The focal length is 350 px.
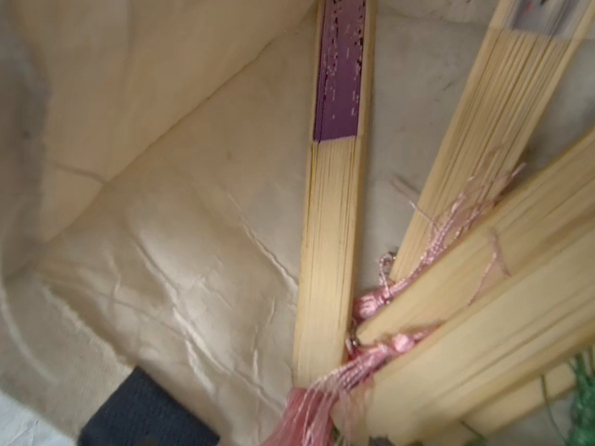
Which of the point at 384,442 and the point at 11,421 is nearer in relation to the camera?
the point at 384,442

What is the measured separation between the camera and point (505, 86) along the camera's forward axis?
0.480ft

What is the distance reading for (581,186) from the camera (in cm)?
12.2

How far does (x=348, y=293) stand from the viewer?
147mm

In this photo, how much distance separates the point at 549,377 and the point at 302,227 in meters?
0.105

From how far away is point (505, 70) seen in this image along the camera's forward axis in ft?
0.482

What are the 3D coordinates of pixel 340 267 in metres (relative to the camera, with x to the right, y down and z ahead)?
(0.018, 0.019, 0.153)

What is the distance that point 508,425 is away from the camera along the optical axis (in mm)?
118

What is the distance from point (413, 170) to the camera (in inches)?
6.62

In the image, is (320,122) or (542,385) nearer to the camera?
(542,385)

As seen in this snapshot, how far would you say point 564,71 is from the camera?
5.58 inches

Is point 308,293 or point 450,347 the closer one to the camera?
point 450,347

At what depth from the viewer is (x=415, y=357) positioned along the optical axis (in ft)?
0.402

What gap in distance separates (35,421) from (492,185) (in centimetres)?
24.8

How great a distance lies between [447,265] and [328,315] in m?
0.049

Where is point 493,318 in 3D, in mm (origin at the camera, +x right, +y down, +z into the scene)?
(63, 29, 117)

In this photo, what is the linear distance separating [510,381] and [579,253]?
0.041 m

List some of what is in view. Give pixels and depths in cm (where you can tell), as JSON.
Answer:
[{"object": "bag", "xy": [208, 225]}, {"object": "purple fan", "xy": [335, 203], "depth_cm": 16.5}]
